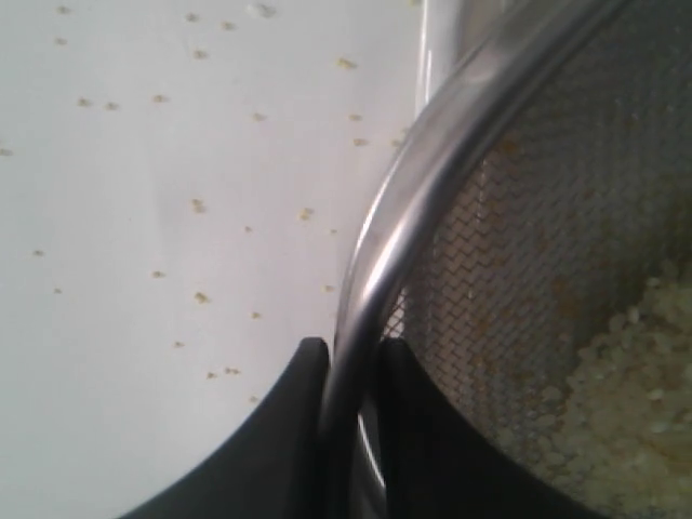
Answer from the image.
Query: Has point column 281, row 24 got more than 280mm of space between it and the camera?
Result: Nope
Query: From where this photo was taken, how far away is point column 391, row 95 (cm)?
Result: 12.2cm or so.
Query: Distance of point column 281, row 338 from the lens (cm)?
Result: 14.6cm from the camera.
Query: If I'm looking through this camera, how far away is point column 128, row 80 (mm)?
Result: It's roughly 122mm from the lens.
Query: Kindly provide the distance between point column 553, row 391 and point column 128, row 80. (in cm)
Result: I get 12.4cm.
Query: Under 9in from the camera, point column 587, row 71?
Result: Yep
